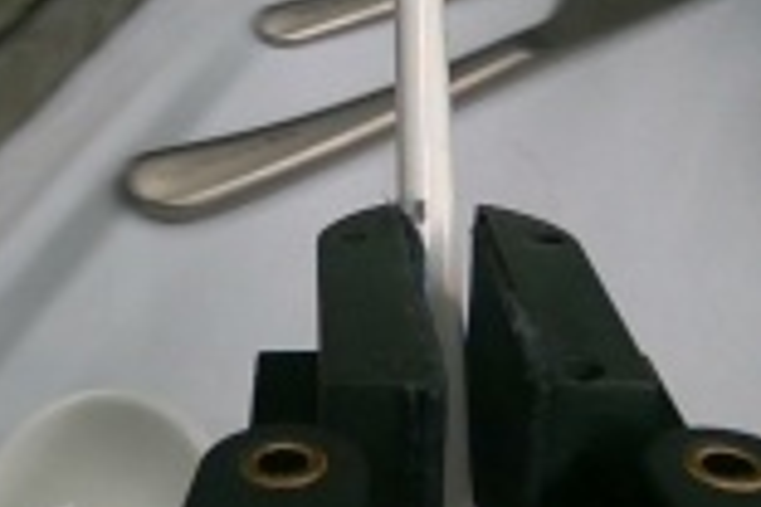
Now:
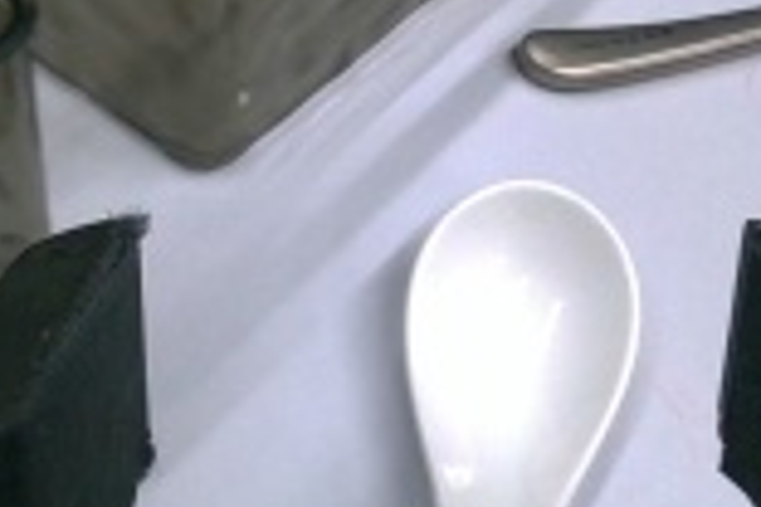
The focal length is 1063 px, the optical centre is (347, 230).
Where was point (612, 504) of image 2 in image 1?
out of view
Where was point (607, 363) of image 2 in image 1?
out of view
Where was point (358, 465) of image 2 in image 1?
out of view
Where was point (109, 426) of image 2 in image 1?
on the gripper
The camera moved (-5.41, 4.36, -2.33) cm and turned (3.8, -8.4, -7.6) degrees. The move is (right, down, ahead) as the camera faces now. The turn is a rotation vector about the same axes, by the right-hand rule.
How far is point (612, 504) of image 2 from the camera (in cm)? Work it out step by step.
Same point in image 1: out of view, so can't triangulate
Depth ≈ 18.9 cm
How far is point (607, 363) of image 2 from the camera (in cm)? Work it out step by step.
Same point in image 1: out of view, so can't triangulate
Depth ≈ 20.2 cm
